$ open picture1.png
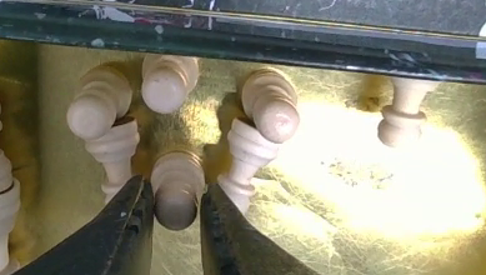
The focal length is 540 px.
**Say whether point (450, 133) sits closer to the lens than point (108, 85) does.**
No

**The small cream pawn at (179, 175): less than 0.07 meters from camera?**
No

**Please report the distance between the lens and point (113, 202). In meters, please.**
0.120 meters, roughly.

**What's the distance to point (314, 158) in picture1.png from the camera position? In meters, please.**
0.166 meters or so.

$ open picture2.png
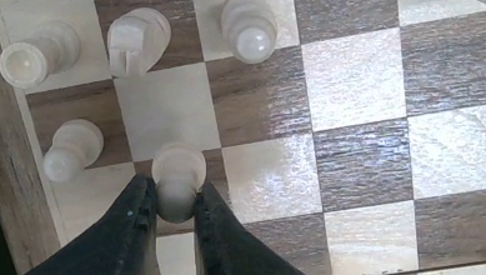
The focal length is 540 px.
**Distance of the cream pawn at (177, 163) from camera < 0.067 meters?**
No

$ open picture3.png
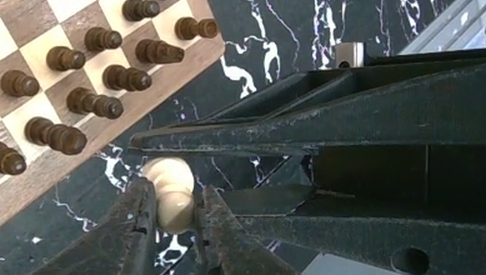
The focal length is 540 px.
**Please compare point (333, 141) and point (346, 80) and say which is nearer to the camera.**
Point (333, 141) is in front.

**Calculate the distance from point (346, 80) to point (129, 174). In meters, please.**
Somewhere around 0.250 meters.

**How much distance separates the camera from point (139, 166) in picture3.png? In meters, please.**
The camera is 0.406 meters from point (139, 166) in picture3.png.

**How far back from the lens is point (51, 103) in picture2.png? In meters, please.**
It's 0.175 meters away.

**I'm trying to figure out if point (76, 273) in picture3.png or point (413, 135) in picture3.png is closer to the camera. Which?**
Looks like point (76, 273) in picture3.png.

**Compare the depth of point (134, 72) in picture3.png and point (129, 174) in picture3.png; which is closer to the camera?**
point (134, 72) in picture3.png

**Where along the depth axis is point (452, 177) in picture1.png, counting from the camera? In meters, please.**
Point (452, 177) in picture1.png sits about 0.171 meters away.

